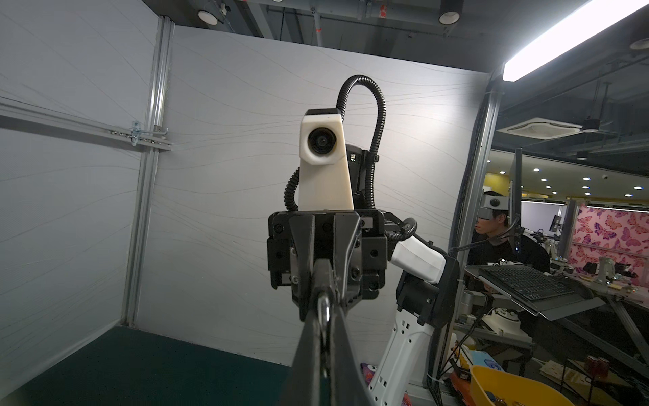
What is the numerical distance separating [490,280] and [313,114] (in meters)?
0.678

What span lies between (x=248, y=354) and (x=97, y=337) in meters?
0.438

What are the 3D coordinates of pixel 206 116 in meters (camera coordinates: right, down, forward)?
(-0.374, -0.240, 0.749)

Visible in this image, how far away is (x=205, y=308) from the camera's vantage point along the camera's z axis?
0.771 metres

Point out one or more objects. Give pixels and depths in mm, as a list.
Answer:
- key (323,309): 90 mm

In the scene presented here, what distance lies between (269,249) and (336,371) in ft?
0.477

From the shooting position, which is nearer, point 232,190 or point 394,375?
point 394,375

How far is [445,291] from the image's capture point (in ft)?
1.402

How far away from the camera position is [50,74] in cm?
47.1

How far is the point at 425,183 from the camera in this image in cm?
70.2

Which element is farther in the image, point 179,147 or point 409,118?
point 179,147

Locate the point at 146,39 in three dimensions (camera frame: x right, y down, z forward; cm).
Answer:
(-51.6, -43.2, 67.6)

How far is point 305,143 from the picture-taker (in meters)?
0.178

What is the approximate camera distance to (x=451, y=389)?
704mm

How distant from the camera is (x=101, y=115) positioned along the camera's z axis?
58.6 cm

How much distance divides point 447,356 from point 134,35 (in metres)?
1.293

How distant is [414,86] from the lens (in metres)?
0.694
